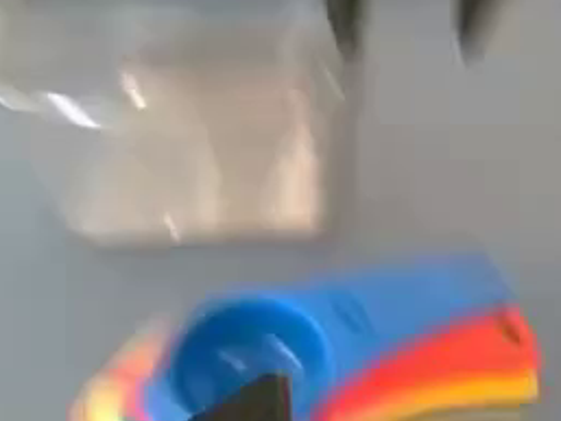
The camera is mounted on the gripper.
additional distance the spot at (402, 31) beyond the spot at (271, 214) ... 13.3 centimeters.
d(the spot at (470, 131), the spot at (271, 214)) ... 13.6 centimeters.
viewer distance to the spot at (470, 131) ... 41.4 centimeters.
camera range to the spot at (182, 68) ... 46.3 centimeters.
